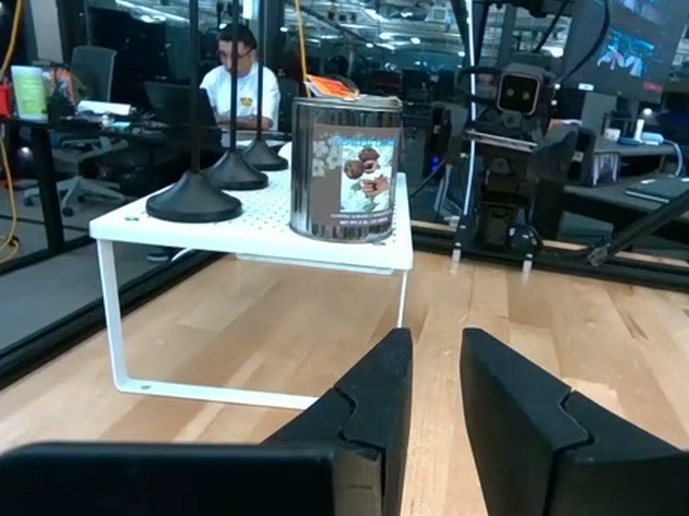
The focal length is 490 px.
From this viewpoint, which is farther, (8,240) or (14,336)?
(8,240)

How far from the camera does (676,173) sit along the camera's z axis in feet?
3.90

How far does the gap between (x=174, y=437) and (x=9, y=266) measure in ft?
9.05

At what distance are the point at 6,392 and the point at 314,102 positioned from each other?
0.31 metres

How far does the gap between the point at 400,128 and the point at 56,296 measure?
2.45 meters

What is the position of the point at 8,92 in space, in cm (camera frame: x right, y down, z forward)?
(-145.0, -71.9, 223.8)

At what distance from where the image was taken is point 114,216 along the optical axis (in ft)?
1.15

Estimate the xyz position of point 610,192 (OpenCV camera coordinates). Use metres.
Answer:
(0.557, -0.137, 0.970)

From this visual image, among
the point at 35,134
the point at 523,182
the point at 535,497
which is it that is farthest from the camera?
the point at 35,134

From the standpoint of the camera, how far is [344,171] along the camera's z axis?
0.33 metres

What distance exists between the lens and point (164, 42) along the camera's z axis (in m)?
3.39

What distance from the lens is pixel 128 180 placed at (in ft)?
9.28

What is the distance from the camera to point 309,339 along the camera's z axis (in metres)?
0.47

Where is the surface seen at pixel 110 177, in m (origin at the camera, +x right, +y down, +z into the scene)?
(-1.352, -0.467, 2.954)

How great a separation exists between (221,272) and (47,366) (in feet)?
0.78

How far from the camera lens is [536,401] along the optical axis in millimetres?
68

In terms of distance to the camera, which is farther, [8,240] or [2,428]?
[8,240]

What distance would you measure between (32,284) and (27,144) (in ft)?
3.37

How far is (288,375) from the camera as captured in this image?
41.7cm

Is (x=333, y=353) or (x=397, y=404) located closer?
(x=397, y=404)

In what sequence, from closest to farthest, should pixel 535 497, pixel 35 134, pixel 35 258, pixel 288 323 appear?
pixel 535 497, pixel 288 323, pixel 35 134, pixel 35 258

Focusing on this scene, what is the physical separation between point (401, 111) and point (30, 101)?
2.38m

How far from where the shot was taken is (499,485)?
3.00 inches
